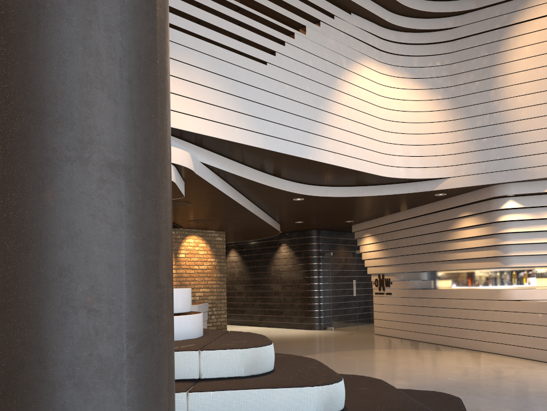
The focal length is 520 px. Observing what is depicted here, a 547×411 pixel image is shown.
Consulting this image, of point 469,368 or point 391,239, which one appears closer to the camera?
point 469,368

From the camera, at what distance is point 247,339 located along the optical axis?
3.30 m

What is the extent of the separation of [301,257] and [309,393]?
37.6 feet

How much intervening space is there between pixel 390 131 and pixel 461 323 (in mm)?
3841

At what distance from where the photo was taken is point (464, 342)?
9.29 m

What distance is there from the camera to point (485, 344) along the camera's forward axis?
28.9 feet

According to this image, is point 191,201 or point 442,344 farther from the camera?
point 442,344

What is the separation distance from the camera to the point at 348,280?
13342 mm

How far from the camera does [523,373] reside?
6.78 m

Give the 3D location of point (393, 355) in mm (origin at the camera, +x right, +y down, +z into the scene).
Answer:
(2052, 2548, 8635)

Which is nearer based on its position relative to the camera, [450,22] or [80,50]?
[80,50]

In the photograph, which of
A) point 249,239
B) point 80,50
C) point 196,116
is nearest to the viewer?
point 80,50

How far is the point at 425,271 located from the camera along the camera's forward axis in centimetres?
1117

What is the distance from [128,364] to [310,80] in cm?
657

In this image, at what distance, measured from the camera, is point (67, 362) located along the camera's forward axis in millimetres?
790

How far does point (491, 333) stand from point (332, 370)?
6634 millimetres

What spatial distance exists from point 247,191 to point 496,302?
15.0 feet

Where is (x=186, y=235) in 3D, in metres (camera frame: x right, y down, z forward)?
(-1.94, 0.67, 11.43)

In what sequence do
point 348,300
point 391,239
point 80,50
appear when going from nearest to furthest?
point 80,50 < point 391,239 < point 348,300

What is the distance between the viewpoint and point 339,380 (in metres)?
2.79

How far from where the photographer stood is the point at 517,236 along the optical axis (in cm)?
824

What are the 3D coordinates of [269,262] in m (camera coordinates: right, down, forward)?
(-0.12, 1.64, 14.92)

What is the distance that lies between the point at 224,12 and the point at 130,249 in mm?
5697
